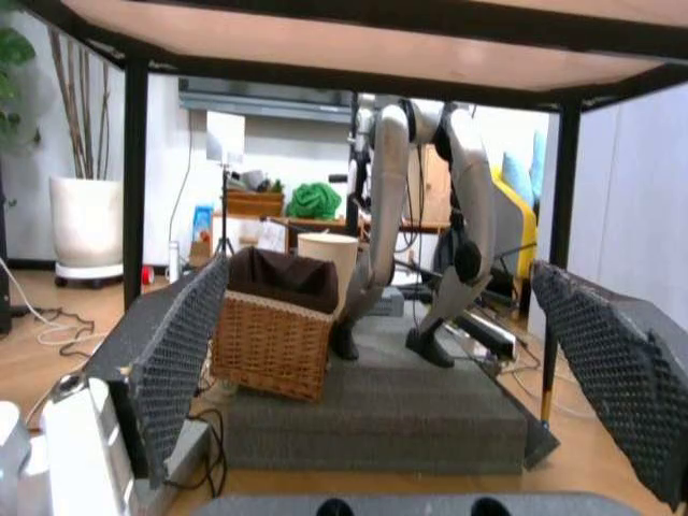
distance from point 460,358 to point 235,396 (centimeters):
75.2
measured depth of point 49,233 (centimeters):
236.3
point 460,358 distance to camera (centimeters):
120.0
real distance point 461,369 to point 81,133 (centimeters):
241.3
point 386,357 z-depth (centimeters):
117.9
